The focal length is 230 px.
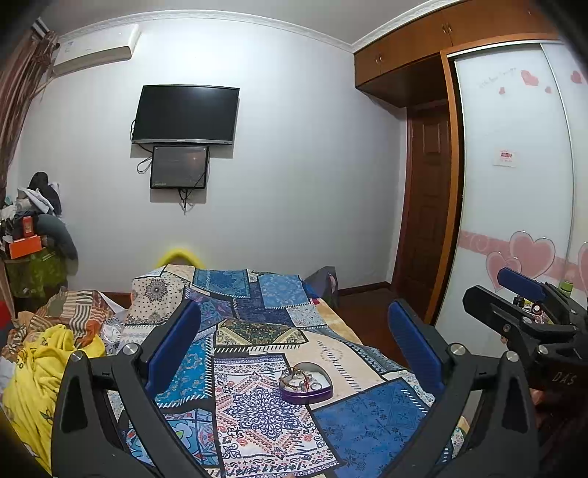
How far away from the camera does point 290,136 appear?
163.9 cm

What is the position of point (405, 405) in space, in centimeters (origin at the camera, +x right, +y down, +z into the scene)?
(20.3, 30.8, 29.3)

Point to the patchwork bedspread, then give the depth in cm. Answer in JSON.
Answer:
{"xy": [257, 416], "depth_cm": 30.2}

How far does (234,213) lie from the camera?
5.238 ft

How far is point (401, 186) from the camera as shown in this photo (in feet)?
7.102

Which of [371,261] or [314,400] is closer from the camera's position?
[314,400]

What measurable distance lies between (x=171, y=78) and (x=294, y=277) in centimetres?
164.0

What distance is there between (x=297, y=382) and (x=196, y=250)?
4.492 feet

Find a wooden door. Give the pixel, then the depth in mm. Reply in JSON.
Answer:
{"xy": [426, 206], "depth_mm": 1869}

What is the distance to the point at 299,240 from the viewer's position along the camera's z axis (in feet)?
6.071

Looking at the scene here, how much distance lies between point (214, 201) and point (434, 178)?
190.3 centimetres

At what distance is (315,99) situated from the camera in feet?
5.416

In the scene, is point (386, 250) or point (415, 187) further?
point (386, 250)

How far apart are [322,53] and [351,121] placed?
73.6cm

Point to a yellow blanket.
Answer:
(40, 371)

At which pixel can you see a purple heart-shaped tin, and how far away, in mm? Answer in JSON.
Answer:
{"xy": [307, 383], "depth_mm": 372}

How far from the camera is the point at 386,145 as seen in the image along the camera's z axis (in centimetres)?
203.1

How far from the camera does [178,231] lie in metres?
1.456

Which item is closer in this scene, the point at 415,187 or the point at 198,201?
the point at 198,201

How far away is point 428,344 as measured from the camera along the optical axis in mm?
75

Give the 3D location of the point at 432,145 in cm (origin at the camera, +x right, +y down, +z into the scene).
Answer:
(132.2, -88.4, 174.5)

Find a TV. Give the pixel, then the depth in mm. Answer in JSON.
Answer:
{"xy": [186, 115], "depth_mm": 1241}
